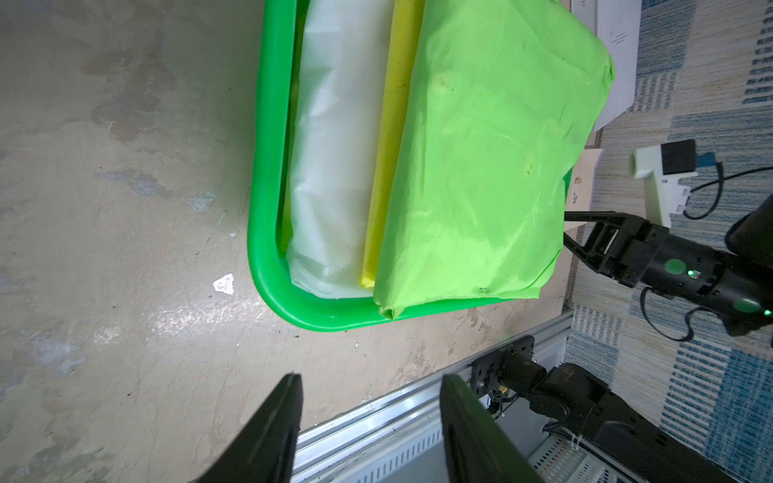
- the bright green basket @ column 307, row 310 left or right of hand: left
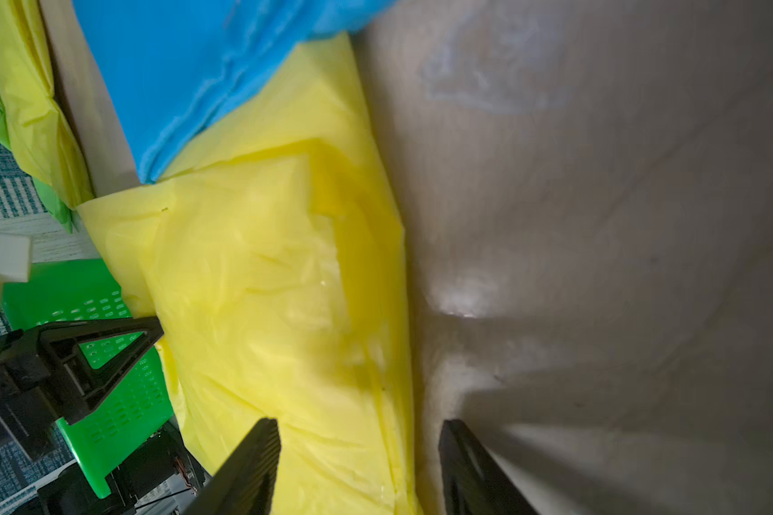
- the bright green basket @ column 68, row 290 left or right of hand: left
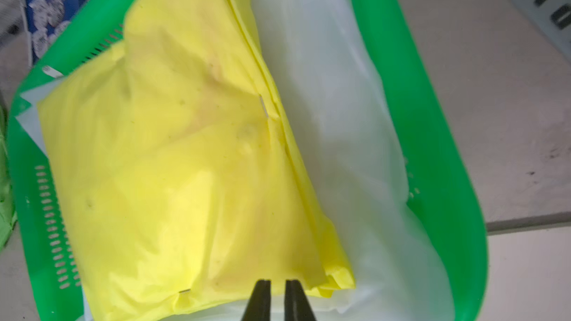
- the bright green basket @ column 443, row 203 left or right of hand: right
